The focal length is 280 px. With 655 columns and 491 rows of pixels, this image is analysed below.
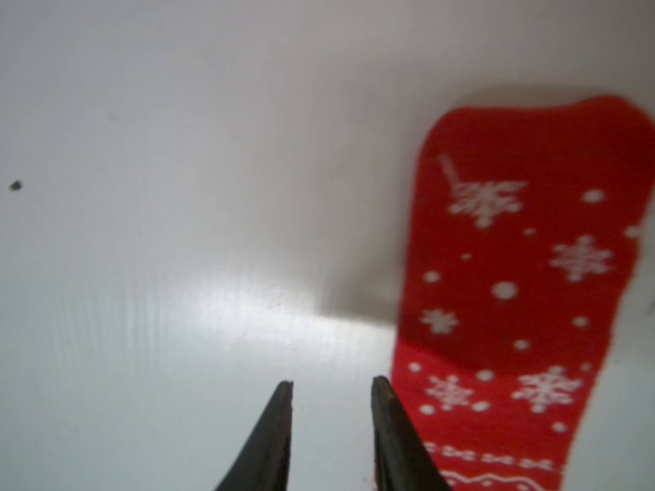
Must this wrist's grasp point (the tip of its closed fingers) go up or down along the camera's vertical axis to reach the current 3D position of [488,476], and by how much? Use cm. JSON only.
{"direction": "down", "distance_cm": 5.2}

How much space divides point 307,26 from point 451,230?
0.09 meters

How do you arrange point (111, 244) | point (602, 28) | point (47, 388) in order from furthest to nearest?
point (47, 388), point (111, 244), point (602, 28)

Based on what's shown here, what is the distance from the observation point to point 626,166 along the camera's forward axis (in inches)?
3.87

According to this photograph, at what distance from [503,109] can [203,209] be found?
0.12 meters

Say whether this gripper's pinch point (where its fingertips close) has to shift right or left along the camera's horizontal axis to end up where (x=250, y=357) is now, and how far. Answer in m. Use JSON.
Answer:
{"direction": "left", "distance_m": 0.036}

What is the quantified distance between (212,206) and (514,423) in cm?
15.9

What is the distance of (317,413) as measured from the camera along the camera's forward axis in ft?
0.45

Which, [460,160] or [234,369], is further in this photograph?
[234,369]

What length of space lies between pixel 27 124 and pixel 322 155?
12.7cm

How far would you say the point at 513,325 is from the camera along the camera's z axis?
114 mm

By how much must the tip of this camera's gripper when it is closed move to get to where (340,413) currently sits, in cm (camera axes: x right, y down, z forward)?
(0.8, 2.7, 4.1)

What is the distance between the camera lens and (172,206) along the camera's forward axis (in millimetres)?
117

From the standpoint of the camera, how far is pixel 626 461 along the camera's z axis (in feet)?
0.42

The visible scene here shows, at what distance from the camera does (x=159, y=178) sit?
0.12 metres

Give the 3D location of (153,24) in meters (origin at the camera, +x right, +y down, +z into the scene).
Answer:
(-0.066, -0.078, 0.101)

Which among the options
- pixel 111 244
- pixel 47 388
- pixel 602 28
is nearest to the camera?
pixel 602 28

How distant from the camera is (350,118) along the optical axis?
105 mm

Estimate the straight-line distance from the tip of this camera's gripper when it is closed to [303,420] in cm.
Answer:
5.5

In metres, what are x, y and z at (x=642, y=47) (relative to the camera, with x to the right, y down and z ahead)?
(0.103, -0.061, 0.092)

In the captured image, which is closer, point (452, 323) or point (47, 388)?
point (452, 323)

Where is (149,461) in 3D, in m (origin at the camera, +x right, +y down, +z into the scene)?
(-0.100, 0.113, 0.153)

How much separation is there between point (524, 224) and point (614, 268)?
1.55 inches

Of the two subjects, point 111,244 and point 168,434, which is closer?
point 111,244

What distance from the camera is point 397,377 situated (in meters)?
0.12

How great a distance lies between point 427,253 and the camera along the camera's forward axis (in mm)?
113

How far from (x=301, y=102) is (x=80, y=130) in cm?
9.4
